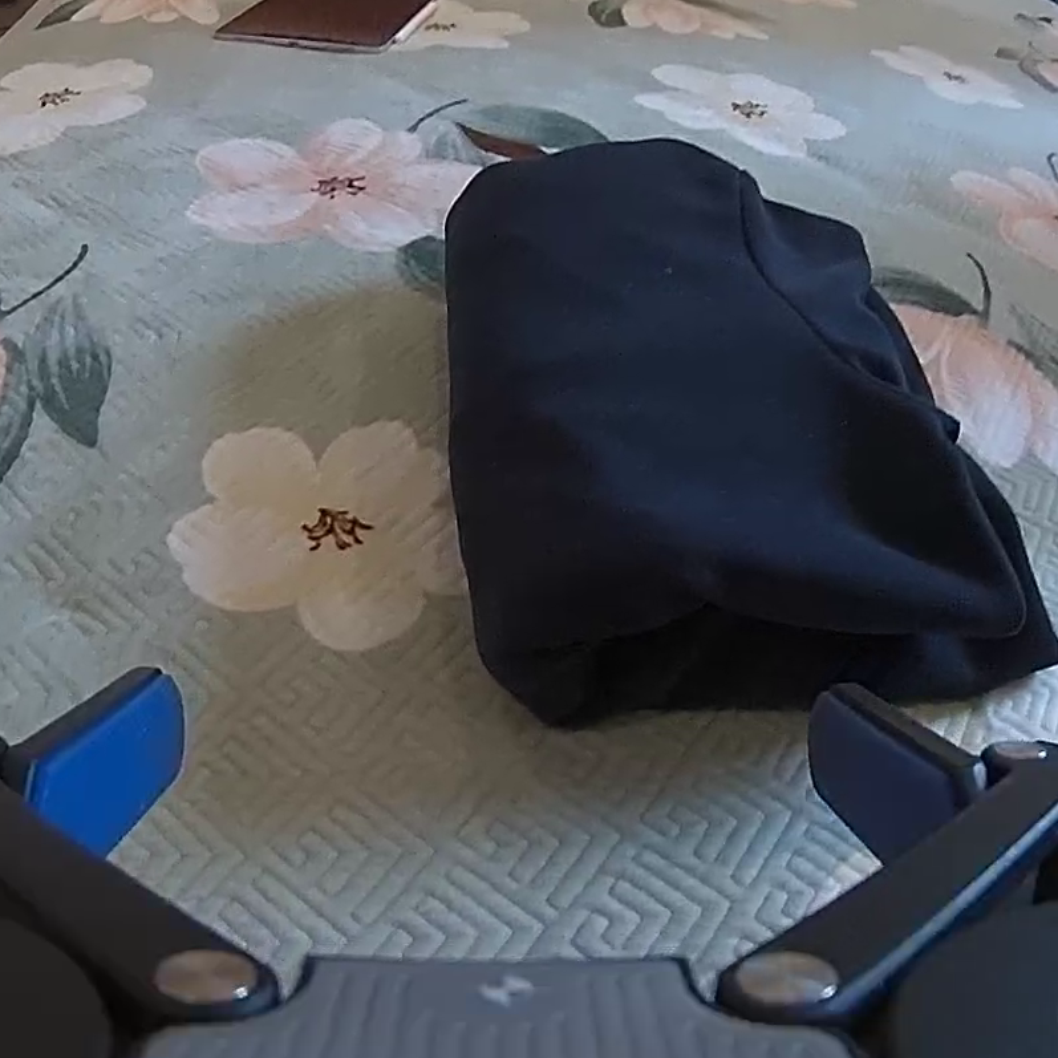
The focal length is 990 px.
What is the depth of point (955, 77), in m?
1.068
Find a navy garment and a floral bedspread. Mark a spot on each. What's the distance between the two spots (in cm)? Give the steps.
Navy garment: pixel (710, 486), depth ≈ 32.7 cm
Floral bedspread: pixel (98, 396), depth ≈ 45.0 cm
Difference across the image ≈ 27.0 cm
Depth difference = 45.0 − 32.7 = 12.3 cm
Straight-line distance = √(difference across the image² + depth difference²) = √(27.0² + 12.3²) = 29.7 cm
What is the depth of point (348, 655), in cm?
35.0
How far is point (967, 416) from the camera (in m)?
0.516
